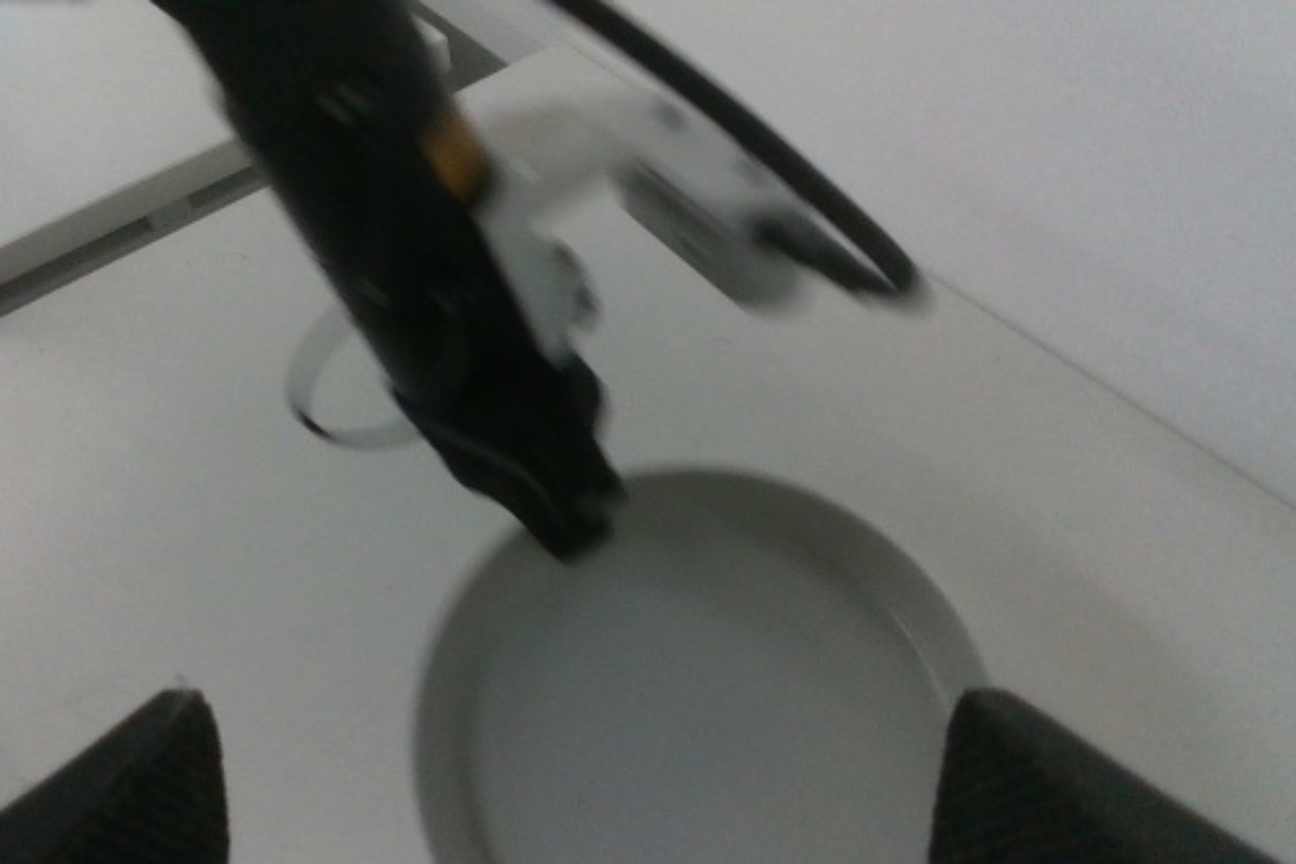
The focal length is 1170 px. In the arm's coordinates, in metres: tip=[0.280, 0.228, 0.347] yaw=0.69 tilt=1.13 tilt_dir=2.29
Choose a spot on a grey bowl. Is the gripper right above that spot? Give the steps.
Grey bowl: at (727, 701)
Spot straight below the gripper: below the picture
Error right in the picture ~ 0.059 m
Error up in the picture ~ 0.214 m
Picture right, in the arm's axes = (cos(yaw), sin(yaw)) = (cos(0.69), sin(0.69)) = (0.771, 0.637)
Picture up, in the arm's axes = (-sin(yaw), cos(yaw)) = (-0.637, 0.771)
Move = error right * picture right + error up * picture up = 0.059 * (0.771, 0.637) + 0.214 * (-0.637, 0.771) = (-0.091, 0.203) m
Goal = tip + move = (0.280, 0.228) + (-0.091, 0.203) = (0.189, 0.431) m
Distance to move = sqrt((-0.091)**2 + 0.203**2) = 0.222 m
Lined up (within 0.02 m)? 0.222 >= 0.02, so no
